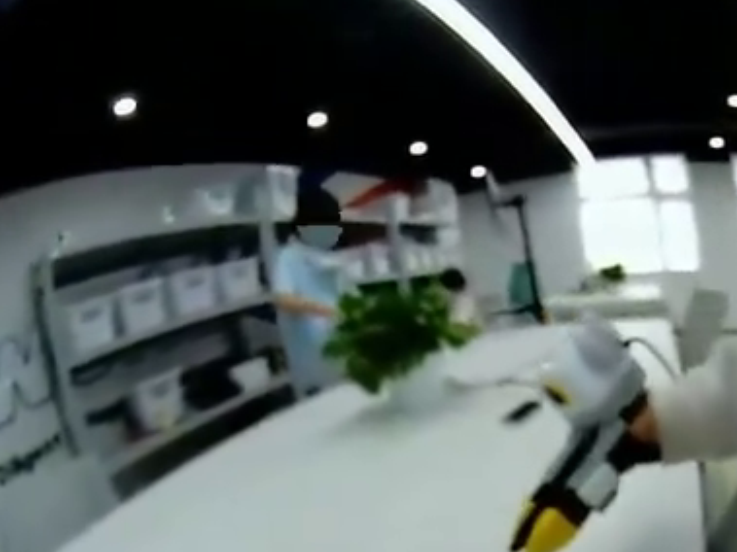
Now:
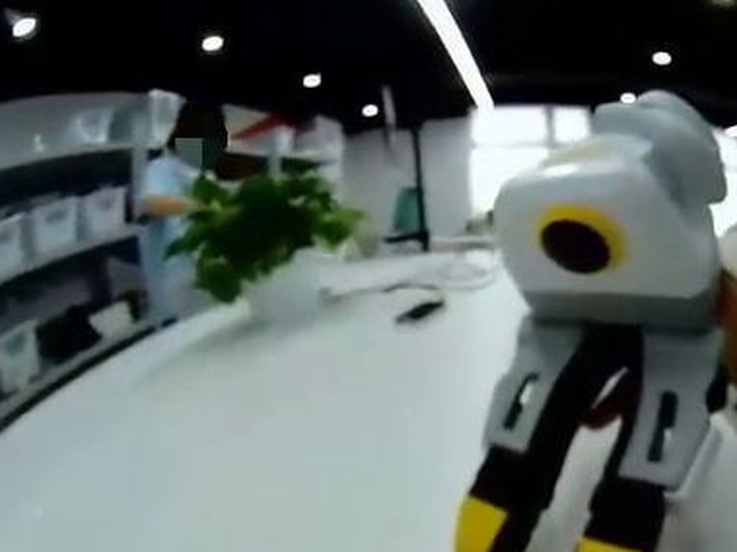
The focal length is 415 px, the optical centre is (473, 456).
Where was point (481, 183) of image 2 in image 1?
[590, 238]
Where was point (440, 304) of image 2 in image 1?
[538, 404]
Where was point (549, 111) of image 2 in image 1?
[648, 162]
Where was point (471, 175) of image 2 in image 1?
[581, 230]
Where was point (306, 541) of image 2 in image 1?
out of view
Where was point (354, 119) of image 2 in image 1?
[464, 180]
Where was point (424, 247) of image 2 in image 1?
[539, 318]
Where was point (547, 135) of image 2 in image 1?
[648, 185]
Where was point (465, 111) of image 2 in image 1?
[568, 167]
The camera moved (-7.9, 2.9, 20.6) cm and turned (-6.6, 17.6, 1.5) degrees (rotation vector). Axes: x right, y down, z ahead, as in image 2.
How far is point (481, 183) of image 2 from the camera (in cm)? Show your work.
Match in image 1: (590, 238)
Lens distortion: too large to triangulate
Estimated depth ≈ 425.4 cm
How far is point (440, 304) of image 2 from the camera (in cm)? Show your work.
Match in image 1: (538, 404)
Lens distortion: too large to triangulate
Estimated depth ≈ 62.0 cm
